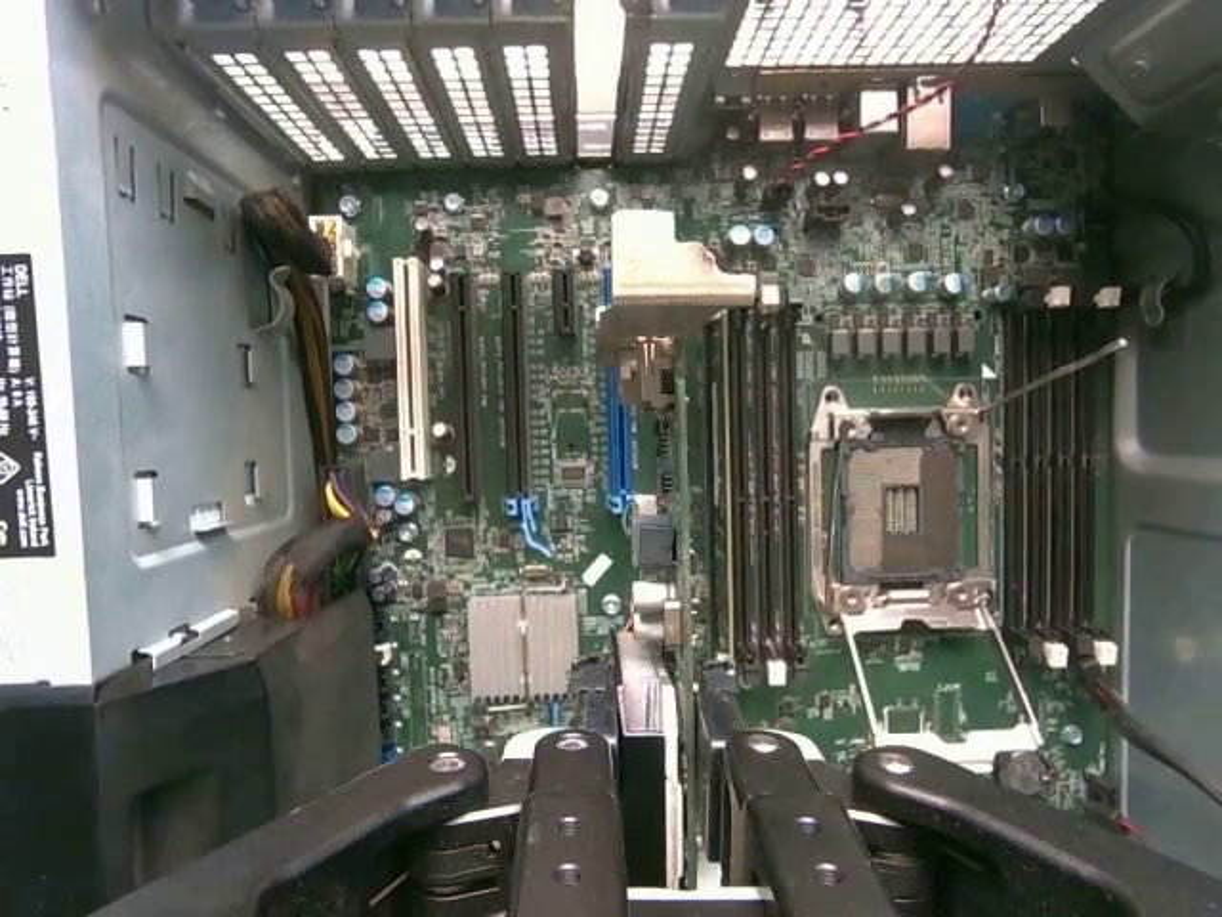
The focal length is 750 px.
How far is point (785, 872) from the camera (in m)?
0.07
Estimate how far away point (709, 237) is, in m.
0.30
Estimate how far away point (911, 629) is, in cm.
30.7
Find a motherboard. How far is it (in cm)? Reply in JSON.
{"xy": [816, 434], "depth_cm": 30.5}
